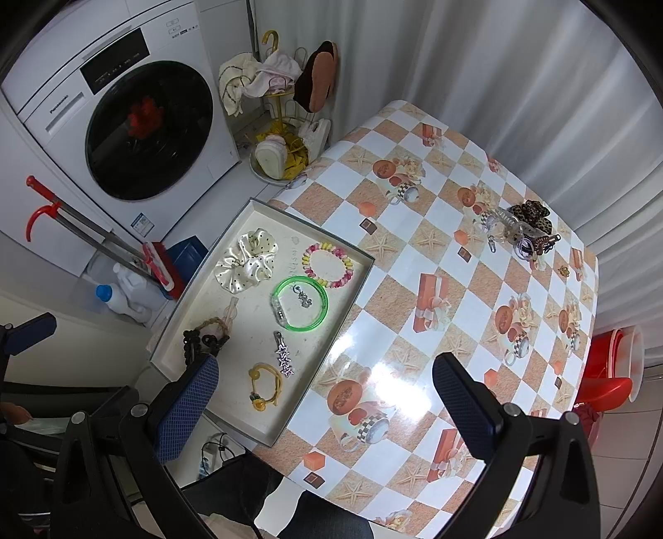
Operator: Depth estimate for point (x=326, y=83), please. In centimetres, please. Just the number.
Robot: 65.3
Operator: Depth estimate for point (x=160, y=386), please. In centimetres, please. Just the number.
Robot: 81.1
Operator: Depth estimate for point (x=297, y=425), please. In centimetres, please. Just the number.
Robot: 31.1
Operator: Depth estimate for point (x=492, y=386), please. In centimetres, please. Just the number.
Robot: 33.0
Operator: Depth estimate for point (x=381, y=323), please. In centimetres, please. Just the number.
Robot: 35.8
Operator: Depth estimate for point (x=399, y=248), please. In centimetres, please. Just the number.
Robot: 39.4
